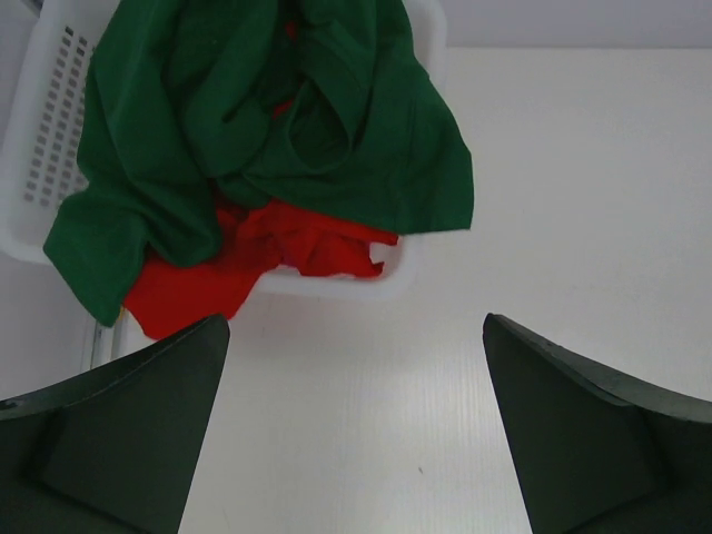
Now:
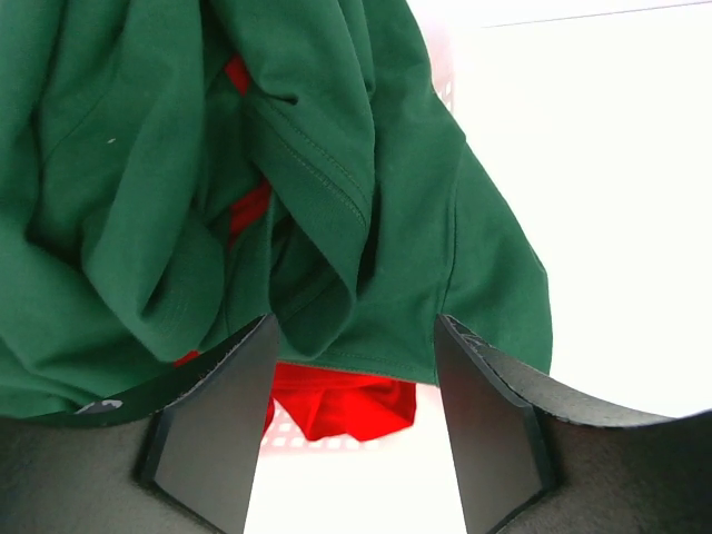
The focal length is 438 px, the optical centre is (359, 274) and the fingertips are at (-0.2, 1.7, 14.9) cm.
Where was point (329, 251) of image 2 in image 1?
[340, 111]
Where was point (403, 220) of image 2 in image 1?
[384, 104]
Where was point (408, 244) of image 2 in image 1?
[386, 117]
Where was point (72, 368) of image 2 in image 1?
[159, 188]
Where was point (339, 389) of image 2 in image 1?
[329, 232]
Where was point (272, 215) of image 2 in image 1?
[304, 97]
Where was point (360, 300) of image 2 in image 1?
[354, 150]
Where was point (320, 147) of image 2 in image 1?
[342, 50]
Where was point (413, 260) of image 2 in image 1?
[388, 130]
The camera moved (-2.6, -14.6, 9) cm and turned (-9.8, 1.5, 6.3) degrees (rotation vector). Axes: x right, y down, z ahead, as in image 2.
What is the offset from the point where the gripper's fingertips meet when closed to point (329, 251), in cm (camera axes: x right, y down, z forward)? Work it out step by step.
In image 1: (340, 111)
Lens distortion: small
Corrected for the turn = (340, 111) rotated by (9.8, -1.5, -6.3) degrees = (303, 23)
Parallax in y = 23 - 251 = -228 px
Pixels from centre = 23 - 274 = -251 px
Depth = (focal length * move down - pixels from centre * move ahead) / parallax = (438 * (-14.6) - (-251) * 9) / (-228) = (-6394.8 - (-2259)) / (-228) = -4135.8 / (-228) = 18.1 cm
Right of the camera = (x - centre x) * depth / focal length = (329 - 359) * 18.1 / 438 = -1.2 cm
Down from the camera = (y - centre y) * depth / focal length = (251 - 274) * 18.1 / 438 = -1.0 cm
From the fingertips = (right, down, depth) - fingertips = (-1.2, -1.0, 18.1) - (-0.2, 1.7, 14.9) = (-1.0, -2.7, 3.2) cm
Between the fingers? no
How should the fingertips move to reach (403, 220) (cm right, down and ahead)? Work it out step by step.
In image 1: (384, 104)
Lens distortion: small
Corrected for the turn = (384, 104) rotated by (9.8, -1.5, -6.3) degrees = (349, 10)
Parallax in y = 10 - 220 = -210 px
Pixels from centre = 10 - 274 = -264 px
Depth = (focal length * move down - pixels from centre * move ahead) / parallax = (438 * (-14.6) - (-264) * 9) / (-210) = (-6394.8 - (-2376)) / (-210) = -4018.8 / (-210) = 19.1 cm
Right of the camera = (x - centre x) * depth / focal length = (403 - 359) * 19.1 / 438 = 1.9 cm
Down from the camera = (y - centre y) * depth / focal length = (220 - 274) * 19.1 / 438 = -2.4 cm
From the fingertips = (right, down, depth) - fingertips = (1.9, -2.4, 19.1) - (-0.2, 1.7, 14.9) = (2.1, -4.1, 4.2) cm
Between the fingers? no
